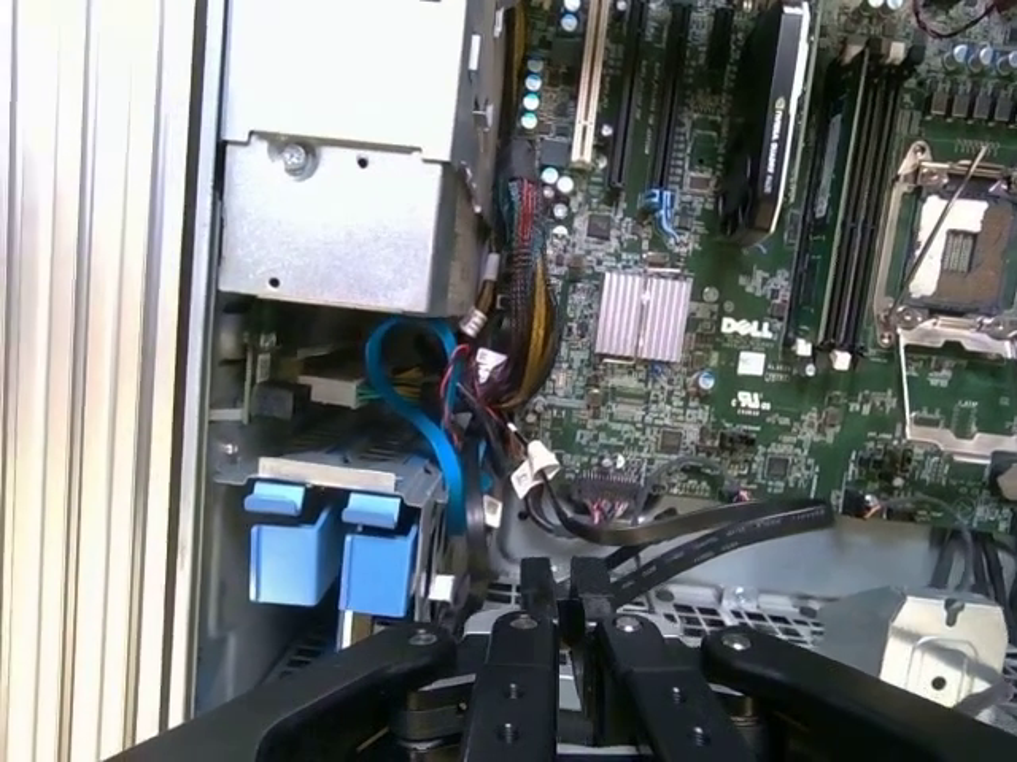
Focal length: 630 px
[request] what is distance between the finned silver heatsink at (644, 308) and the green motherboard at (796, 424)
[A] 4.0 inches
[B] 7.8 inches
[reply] A
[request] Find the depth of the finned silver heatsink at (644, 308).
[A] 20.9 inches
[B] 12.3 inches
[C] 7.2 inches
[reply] B
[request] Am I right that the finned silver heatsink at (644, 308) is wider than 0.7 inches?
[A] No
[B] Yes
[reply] B
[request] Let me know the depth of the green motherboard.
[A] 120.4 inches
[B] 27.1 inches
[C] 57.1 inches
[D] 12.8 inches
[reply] D
